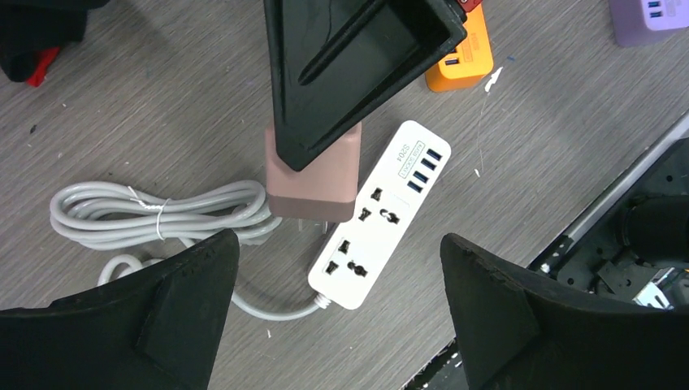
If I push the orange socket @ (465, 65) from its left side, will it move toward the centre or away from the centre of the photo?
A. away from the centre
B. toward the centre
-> A.
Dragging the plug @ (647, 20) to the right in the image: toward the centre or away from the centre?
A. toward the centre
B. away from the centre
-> B.
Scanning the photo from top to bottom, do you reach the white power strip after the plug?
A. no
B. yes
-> B.
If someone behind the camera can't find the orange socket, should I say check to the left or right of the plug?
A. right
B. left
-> B.
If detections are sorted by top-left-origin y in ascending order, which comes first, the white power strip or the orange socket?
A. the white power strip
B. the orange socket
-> B.
